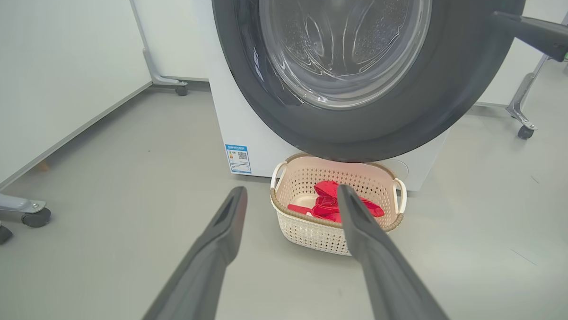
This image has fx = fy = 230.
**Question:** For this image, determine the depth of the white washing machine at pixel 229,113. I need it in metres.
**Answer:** About 0.646 metres

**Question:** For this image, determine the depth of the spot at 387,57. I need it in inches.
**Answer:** About 19.5 inches

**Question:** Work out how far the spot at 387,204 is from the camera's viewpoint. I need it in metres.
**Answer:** About 0.516 metres

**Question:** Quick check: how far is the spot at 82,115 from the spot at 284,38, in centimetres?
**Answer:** About 85.2 centimetres

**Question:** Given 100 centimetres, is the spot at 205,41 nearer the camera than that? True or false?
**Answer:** True

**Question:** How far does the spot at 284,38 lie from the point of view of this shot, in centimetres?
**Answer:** About 52.3 centimetres

